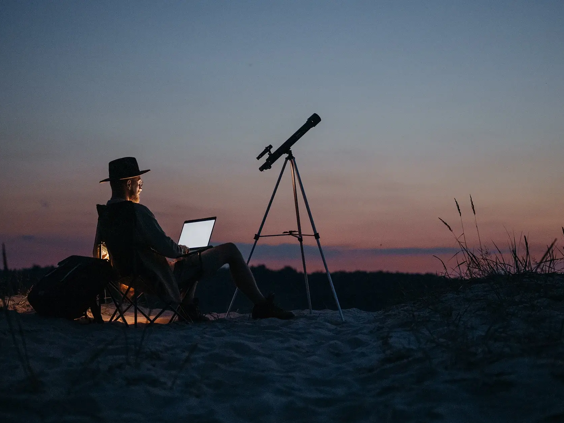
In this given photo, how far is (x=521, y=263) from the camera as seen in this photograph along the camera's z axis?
15.3 feet

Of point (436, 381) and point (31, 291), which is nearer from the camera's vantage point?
point (436, 381)

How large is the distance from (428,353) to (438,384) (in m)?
0.46

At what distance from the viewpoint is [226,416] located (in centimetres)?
239

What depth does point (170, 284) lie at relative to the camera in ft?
15.3

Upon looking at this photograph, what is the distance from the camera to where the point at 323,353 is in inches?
138

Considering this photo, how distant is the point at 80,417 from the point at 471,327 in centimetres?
244

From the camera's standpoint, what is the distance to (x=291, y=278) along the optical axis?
1337cm

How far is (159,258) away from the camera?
15.3 ft

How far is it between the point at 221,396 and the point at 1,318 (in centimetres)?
199

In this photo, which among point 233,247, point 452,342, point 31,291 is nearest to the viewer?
point 452,342

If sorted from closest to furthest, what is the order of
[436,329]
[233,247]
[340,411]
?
1. [340,411]
2. [436,329]
3. [233,247]

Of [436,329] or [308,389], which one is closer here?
[308,389]

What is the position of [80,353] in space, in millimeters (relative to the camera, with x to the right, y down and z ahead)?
(-1268, 892, 3249)

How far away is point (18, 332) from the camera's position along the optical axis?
3417mm

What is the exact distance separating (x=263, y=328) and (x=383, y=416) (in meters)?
2.10

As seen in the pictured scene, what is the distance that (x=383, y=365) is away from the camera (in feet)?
9.62

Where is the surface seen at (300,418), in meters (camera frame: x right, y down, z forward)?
(0.09, 0.97, 2.36)

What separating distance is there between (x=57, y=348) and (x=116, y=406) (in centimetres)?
116

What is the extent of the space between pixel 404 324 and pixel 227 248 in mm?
1870

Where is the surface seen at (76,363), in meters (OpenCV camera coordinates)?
(-1.18, 0.87, 2.96)

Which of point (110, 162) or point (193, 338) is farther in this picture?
point (110, 162)

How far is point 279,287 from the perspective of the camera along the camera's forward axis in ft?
40.7
